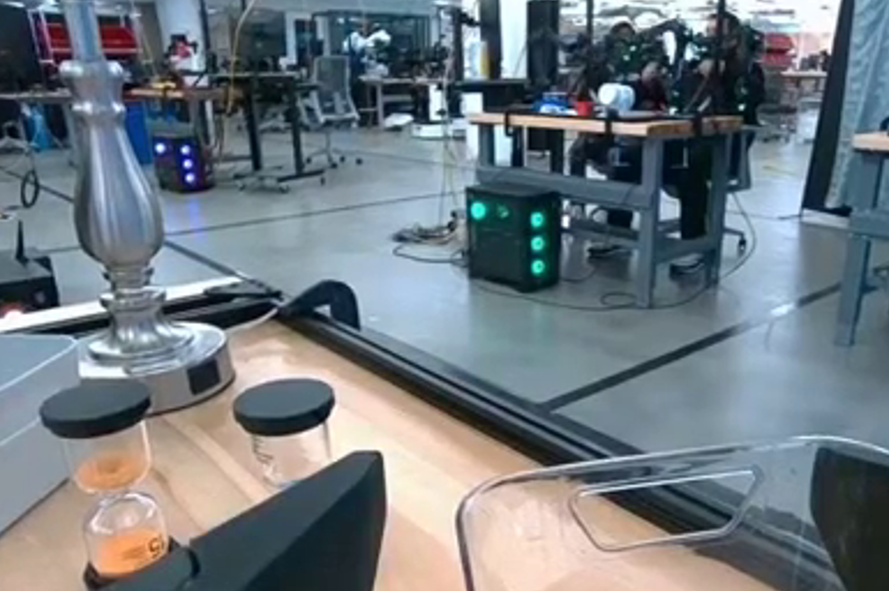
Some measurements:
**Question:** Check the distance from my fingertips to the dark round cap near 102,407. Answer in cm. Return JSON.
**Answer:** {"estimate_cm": 31.5}

